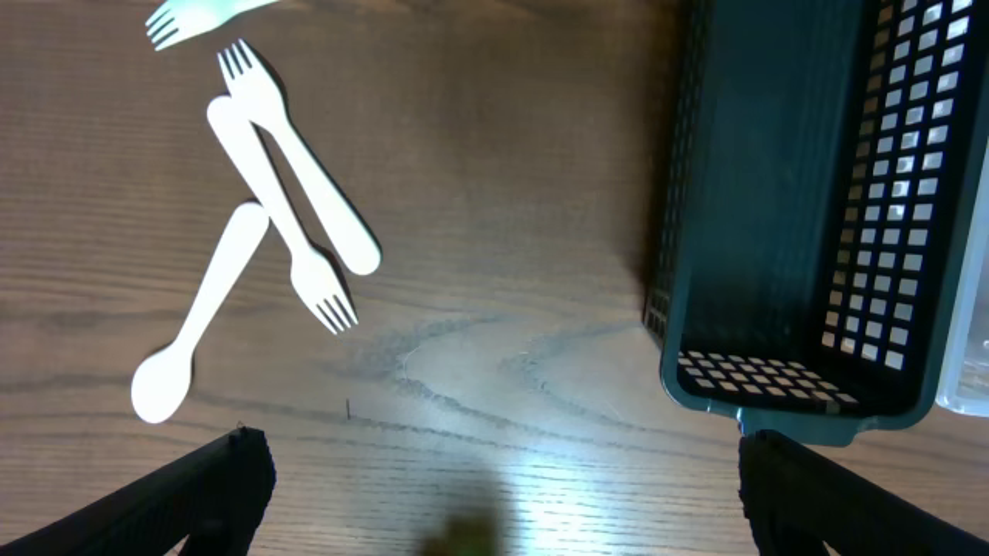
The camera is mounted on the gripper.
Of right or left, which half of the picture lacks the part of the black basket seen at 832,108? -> left
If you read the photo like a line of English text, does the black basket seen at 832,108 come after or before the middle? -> after
